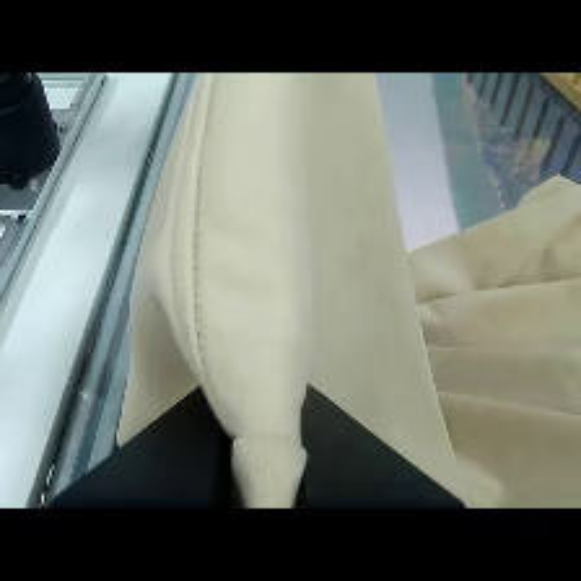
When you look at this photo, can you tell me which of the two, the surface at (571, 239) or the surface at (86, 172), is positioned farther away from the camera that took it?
the surface at (86, 172)

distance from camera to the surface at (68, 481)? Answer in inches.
15.3 inches

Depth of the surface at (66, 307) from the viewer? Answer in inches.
19.3 inches

